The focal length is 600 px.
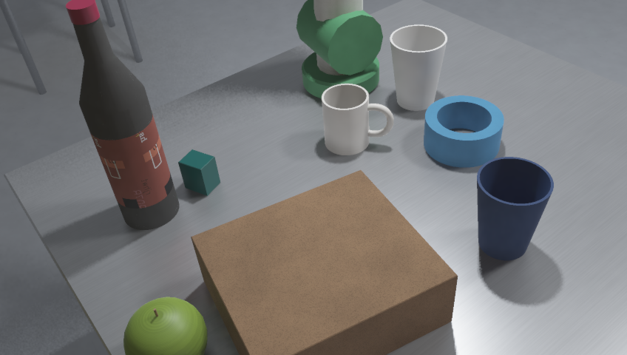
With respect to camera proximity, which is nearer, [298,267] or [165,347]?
[165,347]

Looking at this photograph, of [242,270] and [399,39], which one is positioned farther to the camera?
[399,39]

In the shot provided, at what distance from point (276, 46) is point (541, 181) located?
6.075ft

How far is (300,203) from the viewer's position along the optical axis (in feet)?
2.298

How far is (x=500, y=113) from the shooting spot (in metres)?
0.855

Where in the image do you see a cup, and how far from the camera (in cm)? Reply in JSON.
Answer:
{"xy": [417, 65], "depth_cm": 89.2}

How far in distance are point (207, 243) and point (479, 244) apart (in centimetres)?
32.7

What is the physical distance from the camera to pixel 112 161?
72.2 centimetres

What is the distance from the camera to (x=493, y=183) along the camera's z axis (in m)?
0.716

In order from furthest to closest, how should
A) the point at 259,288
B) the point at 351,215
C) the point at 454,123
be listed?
the point at 454,123
the point at 351,215
the point at 259,288

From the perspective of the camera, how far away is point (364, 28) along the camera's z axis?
0.929 meters

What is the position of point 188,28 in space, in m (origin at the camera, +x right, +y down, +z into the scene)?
(-0.538, -0.640, 2.589)

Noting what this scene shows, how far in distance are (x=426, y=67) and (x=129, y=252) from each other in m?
0.495

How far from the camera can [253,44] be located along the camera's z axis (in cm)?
244.4

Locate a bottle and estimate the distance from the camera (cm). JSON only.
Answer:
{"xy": [122, 126], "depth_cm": 69.0}

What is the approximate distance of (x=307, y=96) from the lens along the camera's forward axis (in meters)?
1.010

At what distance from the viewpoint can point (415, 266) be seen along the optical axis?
618 millimetres

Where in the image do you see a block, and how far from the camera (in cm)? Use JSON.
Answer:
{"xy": [200, 172], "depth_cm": 81.2}

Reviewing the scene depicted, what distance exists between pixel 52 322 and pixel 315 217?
3.452ft

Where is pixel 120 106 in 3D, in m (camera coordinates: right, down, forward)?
(-0.217, -0.080, 0.677)

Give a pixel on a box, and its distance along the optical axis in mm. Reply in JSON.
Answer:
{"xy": [325, 274], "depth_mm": 618}
